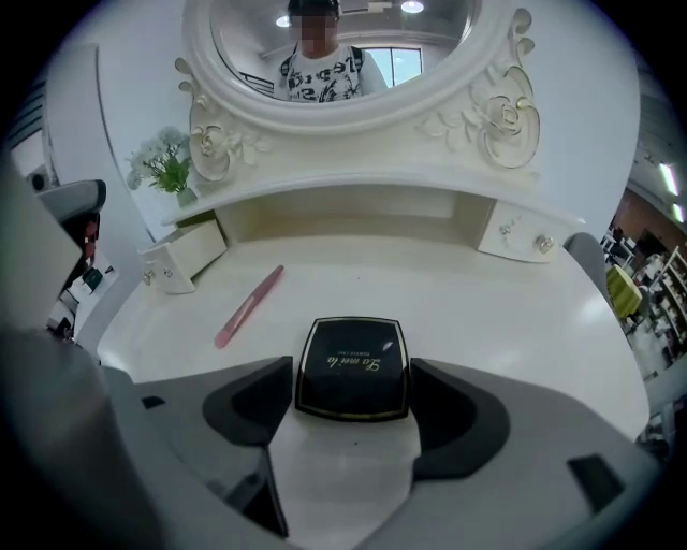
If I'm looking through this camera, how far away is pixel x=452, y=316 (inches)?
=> 5.0 inches
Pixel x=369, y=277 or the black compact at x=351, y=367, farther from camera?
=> Pixel x=369, y=277
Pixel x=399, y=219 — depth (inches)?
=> 10.3 inches
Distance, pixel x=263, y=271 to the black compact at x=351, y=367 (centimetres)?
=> 16.9 centimetres
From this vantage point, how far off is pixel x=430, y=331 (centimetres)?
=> 11.9 centimetres
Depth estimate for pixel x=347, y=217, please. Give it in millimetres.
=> 283 millimetres
